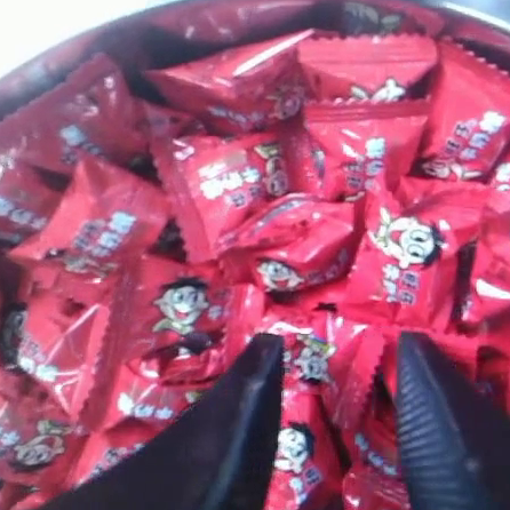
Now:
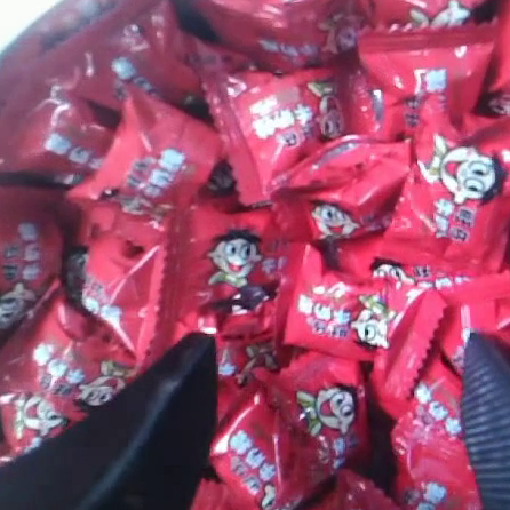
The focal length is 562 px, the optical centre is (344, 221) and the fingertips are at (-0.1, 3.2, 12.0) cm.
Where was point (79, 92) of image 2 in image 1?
[25, 157]
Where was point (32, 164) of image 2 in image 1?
out of view
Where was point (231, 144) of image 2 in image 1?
[179, 205]
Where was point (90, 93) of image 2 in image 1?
[37, 158]
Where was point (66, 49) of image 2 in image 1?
[15, 119]
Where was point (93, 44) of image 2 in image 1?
[42, 113]
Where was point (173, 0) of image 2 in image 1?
[124, 71]
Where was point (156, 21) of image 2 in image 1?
[107, 91]
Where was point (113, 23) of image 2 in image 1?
[64, 95]
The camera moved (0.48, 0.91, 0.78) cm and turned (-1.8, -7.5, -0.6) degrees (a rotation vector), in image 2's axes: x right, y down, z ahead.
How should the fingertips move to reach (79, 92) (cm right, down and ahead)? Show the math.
Same point in image 1: (25, 157)
Lens distortion: small
Without the rotation = (25, 157) rotated by (1.8, 7.5, 0.6) degrees = (116, 141)
Disparity in y = 141 - 92 = 49 px
Pixels from centre = 141 - 221 = -80 px
Depth = (focal length × move down - pixels from centre × move ahead) / disparity = (562 × 0.91 - (-80) × 0.78) / 49 = (511.42 - (-62.4)) / 49 = 573.82 / 49 = 11.7 cm
Right of the camera = (x - centre x) × depth / focal length = (79 - 344) × 11.7 / 562 = -5.5 cm
Down from the camera = (y - centre y) × depth / focal length = (92 - 221) × 11.7 / 562 = -2.7 cm
Offset = (right, down, depth) - fingertips = (-5.5, -2.7, 11.7) - (-0.1, 3.2, 12.0) = (-5.4, -5.9, -0.3) cm
Is that point where the fingertips would close? no
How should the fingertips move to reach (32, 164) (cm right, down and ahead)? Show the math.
Same point in image 1: out of view, so can't triangulate
Estimated depth ≈ 12.8 cm
Right of the camera = (x - centre x) × depth / focal length = (32 - 344) × 12.8 / 562 = -7.1 cm
Down from the camera = (y - centre y) × depth / focal length = (164 - 221) × 12.8 / 562 = -1.3 cm
Offset = (right, down, depth) - fingertips = (-7.1, -1.3, 12.8) - (-0.1, 3.2, 12.0) = (-7.0, -4.5, 0.8) cm
Is that point where the fingertips would close? no
